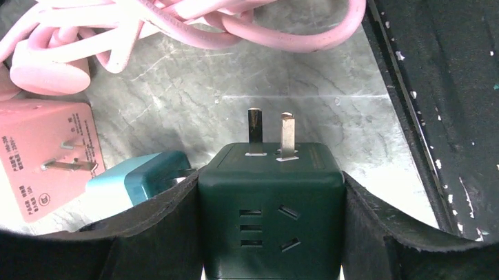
direction to move the pink power strip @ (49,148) to reach the teal adapter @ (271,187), left or right: right
the teal adapter is the destination; in depth from the camera, the pink power strip goes closer
